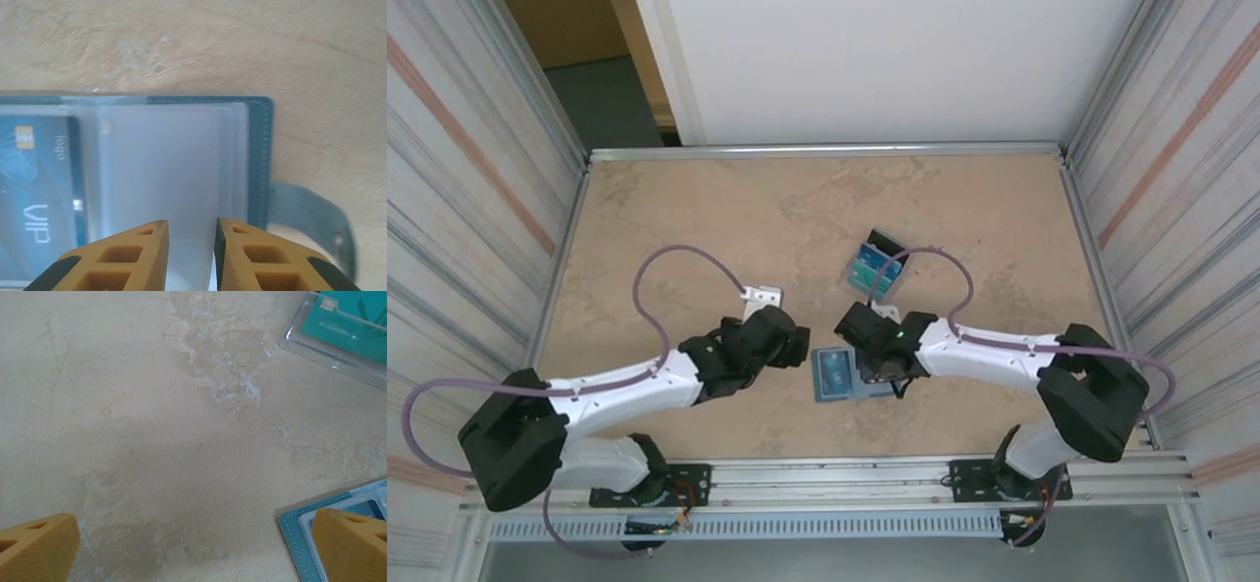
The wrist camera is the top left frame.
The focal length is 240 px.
Query: From where this photo was taken, how far away is the blue VIP card at (36, 181)? Use a full sentence.
Result: As far as I can tell, the blue VIP card at (36, 181) is 11.6 centimeters from the camera.
Query: Please report the distance between the lens and the point at (123, 54). Use a full sentence.
Result: The camera depth at the point at (123, 54) is 11.4 centimeters.
Query: Give me the depth of the point at (235, 202). Use a full sentence.
Result: The z-distance from the camera to the point at (235, 202) is 11.7 centimeters.
